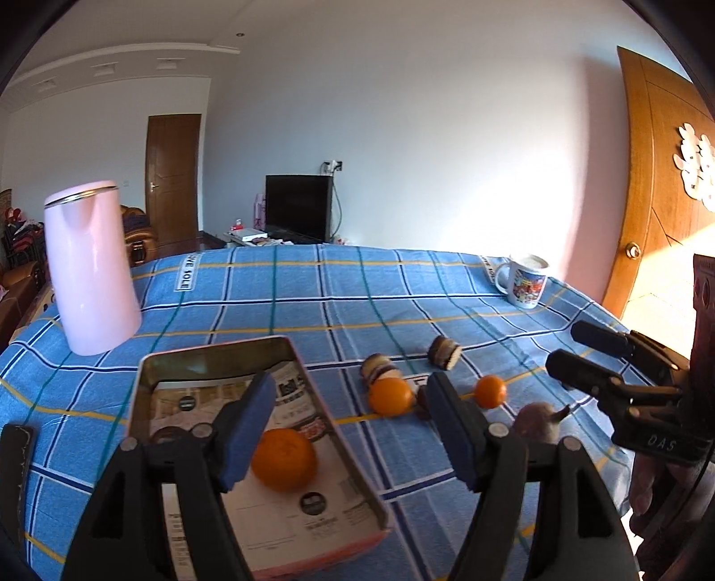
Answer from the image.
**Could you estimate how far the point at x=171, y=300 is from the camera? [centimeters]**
Around 37.3 cm

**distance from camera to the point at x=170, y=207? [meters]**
Around 3.324 m

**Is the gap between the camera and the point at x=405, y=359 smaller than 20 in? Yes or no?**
Yes

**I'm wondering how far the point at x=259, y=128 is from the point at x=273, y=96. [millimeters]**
Around 381 mm

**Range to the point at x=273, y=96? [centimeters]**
Around 192.9 cm

